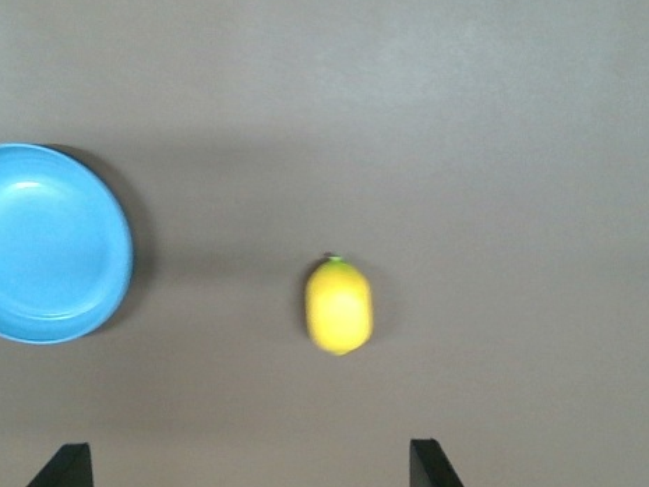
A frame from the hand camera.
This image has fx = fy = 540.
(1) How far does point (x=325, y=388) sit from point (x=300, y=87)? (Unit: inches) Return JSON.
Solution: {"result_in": 11.9}
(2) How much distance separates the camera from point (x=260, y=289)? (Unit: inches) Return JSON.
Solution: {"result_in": 21.1}
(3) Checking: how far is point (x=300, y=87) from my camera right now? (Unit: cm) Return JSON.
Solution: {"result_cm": 49.2}
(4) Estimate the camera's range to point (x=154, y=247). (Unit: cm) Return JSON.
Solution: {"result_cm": 52.3}
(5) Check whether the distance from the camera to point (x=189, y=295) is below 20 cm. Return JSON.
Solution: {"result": false}
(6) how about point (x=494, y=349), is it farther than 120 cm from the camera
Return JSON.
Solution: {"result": false}
